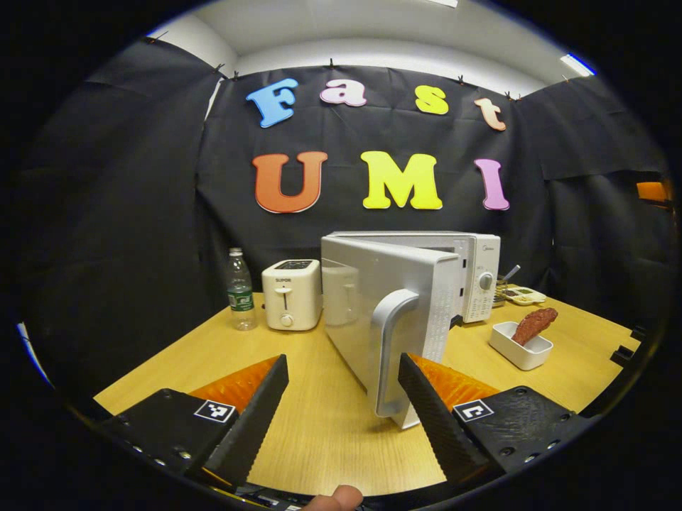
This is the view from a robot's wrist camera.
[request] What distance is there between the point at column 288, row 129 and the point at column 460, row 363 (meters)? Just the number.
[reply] 1.092
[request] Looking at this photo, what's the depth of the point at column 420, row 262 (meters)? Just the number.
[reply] 0.161
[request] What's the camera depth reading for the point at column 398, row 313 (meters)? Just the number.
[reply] 0.161
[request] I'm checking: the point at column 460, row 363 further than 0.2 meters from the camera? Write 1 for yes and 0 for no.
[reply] 1
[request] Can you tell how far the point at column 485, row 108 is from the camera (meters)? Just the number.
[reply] 0.816
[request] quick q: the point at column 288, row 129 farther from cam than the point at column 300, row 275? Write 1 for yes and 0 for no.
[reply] 1
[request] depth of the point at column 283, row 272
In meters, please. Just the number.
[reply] 0.483
